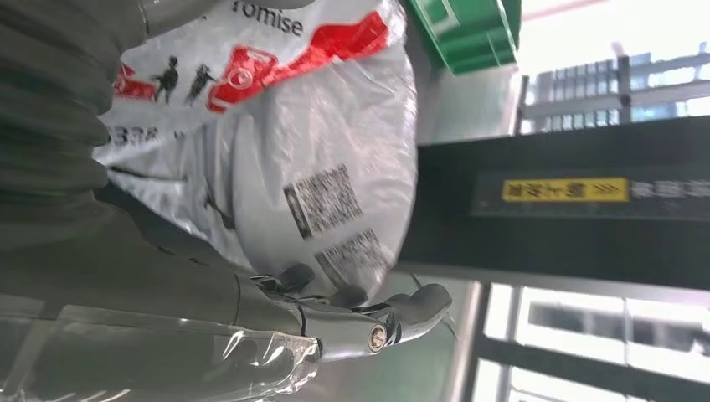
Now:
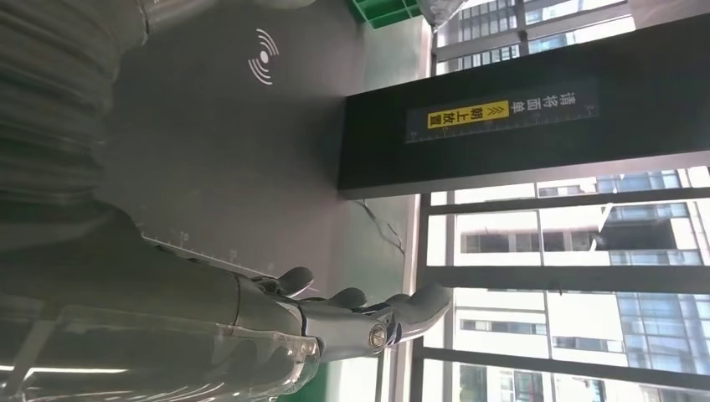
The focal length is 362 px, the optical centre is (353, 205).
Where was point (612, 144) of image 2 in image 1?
out of view
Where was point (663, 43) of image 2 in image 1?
out of view
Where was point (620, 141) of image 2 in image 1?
out of view
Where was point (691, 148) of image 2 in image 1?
out of view
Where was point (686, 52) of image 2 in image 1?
out of view
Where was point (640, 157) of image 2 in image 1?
out of view
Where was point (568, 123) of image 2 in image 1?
out of view
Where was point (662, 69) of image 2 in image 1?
out of view
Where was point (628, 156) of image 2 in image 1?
out of view
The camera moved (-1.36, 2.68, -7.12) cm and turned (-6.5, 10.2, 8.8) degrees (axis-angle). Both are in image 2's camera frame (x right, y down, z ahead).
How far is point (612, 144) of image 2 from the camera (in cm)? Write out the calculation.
In image 1: out of view, so can't triangulate
Depth: about 27.2 cm
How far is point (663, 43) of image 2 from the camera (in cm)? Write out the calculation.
In image 1: out of view, so can't triangulate
Depth: about 27.7 cm
